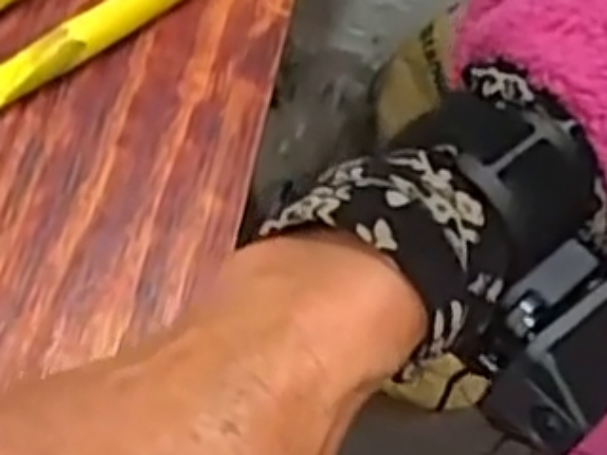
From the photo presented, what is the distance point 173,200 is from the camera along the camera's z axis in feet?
1.29

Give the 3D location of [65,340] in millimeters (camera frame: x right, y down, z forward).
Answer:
(-76, 36, 369)

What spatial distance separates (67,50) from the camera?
0.40m

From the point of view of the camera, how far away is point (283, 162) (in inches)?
48.22

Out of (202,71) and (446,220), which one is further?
(202,71)

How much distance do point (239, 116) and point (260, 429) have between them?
168 mm

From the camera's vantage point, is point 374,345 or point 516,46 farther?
point 516,46

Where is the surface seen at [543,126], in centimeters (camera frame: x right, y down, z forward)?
(6.5, -2.7, 32.0)

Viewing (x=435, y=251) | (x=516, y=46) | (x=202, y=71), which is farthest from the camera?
(x=202, y=71)

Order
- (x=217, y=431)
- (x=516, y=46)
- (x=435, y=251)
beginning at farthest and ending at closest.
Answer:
1. (x=516, y=46)
2. (x=435, y=251)
3. (x=217, y=431)

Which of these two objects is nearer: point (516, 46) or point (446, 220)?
point (446, 220)

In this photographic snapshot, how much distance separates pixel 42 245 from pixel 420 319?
0.486ft

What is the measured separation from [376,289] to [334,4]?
38.00 inches

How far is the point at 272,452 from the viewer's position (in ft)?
0.87

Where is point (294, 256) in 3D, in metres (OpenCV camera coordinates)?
(-0.002, 0.008, 0.295)

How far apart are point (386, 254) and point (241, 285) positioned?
37 mm

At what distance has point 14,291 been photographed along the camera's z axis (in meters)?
0.37

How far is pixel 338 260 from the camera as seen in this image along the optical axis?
0.954 ft

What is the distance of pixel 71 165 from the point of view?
394 millimetres

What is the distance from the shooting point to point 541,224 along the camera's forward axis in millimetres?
311

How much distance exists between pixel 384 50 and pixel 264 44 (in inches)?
33.25

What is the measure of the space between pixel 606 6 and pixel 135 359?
6.31 inches

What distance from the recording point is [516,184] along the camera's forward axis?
308 mm
